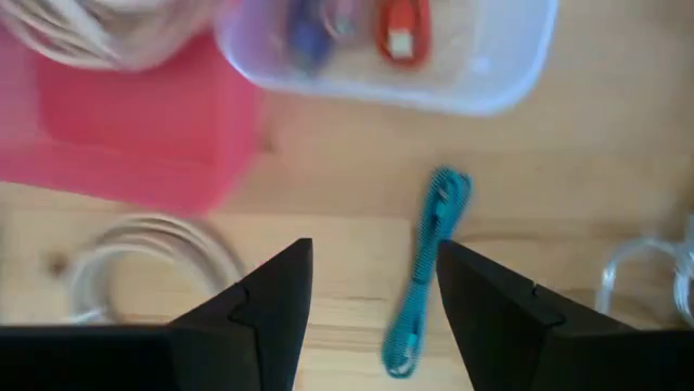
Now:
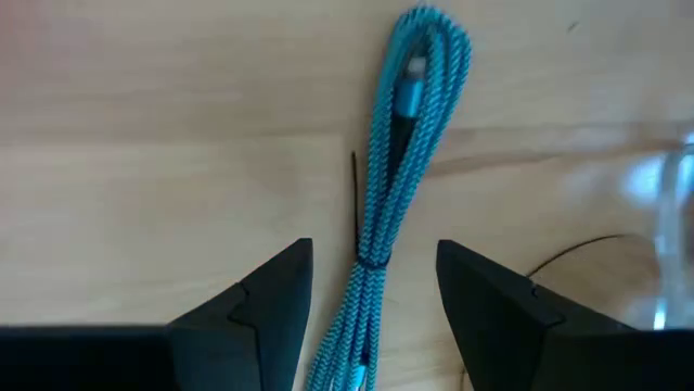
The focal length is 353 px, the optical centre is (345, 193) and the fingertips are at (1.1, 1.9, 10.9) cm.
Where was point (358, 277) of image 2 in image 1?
[411, 290]
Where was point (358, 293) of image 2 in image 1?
[411, 297]
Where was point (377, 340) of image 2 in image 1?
[422, 325]
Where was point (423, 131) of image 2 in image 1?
[447, 220]
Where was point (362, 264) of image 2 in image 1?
[414, 282]
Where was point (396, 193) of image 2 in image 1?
[432, 247]
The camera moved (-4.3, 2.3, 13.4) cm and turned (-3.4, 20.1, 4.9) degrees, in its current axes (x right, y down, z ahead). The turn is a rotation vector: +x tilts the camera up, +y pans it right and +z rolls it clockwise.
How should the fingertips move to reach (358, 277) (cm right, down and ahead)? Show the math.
In image 1: (411, 290)
Lens distortion: small
Corrected for the turn = (411, 290) rotated by (3.4, -20.1, -4.9) degrees = (293, 266)
Parallax in x = 293 − 358 = -65 px
Pixels from centre = 293 − 345 = -52 px
Depth = (focal length × move right − pixels from centre × move ahead) ÷ parallax = (353 × (-4.3) − (-52) × 13.4) ÷ (-65) = (-1517.9 − (-696.8)) ÷ (-65) = -821.1 ÷ (-65) = 12.6 cm
Right of the camera = (x − centre x) × depth ÷ focal length = (358 − 345) × 12.6 ÷ 353 = 0.5 cm
Down from the camera = (y − centre y) × depth ÷ focal length = (277 − 193) × 12.6 ÷ 353 = 3.0 cm
From the fingertips = (right, down, depth) − fingertips = (0.5, 3.0, 12.6) − (1.1, 1.9, 10.9) = (-0.6, 1.1, 1.7) cm
Is that point where the fingertips would close? maybe
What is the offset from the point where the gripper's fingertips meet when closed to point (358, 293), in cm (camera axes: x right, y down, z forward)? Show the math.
In image 1: (411, 297)
Lens distortion: small
Corrected for the turn = (411, 297) rotated by (3.4, -20.1, -4.9) degrees = (294, 273)
Parallax in x = 294 − 358 = -64 px
Pixels from centre = 294 − 345 = -51 px
Depth = (focal length × move right − pixels from centre × move ahead) ÷ parallax = (353 × (-4.3) − (-51) × 13.4) ÷ (-64) = (-1517.9 − (-683.4)) ÷ (-64) = -834.5 ÷ (-64) = 13.0 cm
Right of the camera = (x − centre x) × depth ÷ focal length = (358 − 345) × 13.0 ÷ 353 = 0.5 cm
Down from the camera = (y − centre y) × depth ÷ focal length = (293 − 193) × 13.0 ÷ 353 = 3.7 cm
From the fingertips = (right, down, depth) − fingertips = (0.5, 3.7, 13.0) − (1.1, 1.9, 10.9) = (-0.6, 1.8, 2.1) cm
Is that point where the fingertips would close? no
